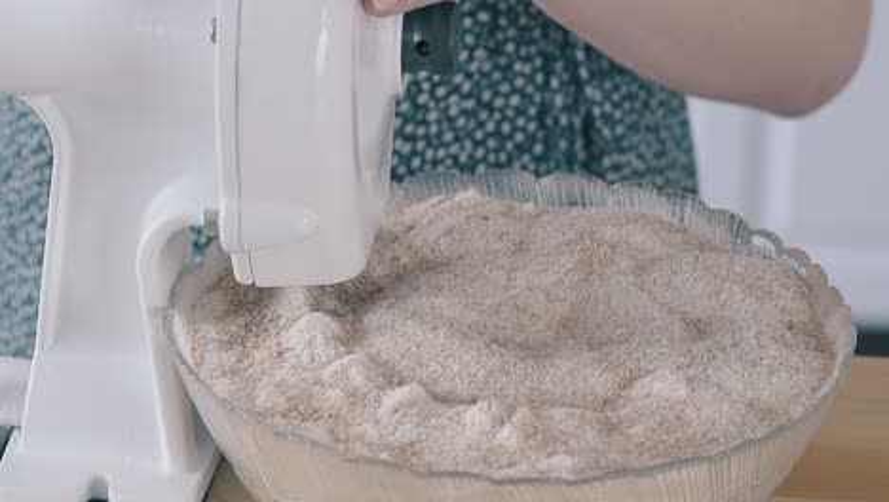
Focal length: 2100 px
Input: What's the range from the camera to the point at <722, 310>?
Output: 74.8 cm
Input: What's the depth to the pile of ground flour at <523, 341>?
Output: 73.7 cm
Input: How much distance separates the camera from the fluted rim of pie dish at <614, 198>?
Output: 84.2 cm
